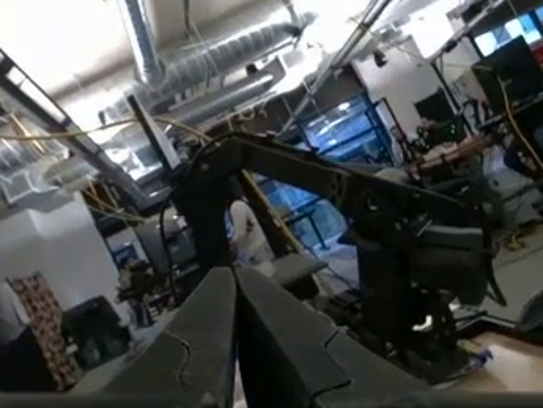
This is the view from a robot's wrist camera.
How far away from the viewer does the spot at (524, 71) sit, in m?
4.535 m.

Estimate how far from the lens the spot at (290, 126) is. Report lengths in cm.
589.2 cm.

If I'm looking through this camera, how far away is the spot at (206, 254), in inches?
28.4 in.

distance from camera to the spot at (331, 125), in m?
5.912 m.

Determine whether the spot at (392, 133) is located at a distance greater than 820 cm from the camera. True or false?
False.

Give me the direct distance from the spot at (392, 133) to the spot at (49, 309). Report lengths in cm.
426.7 cm.

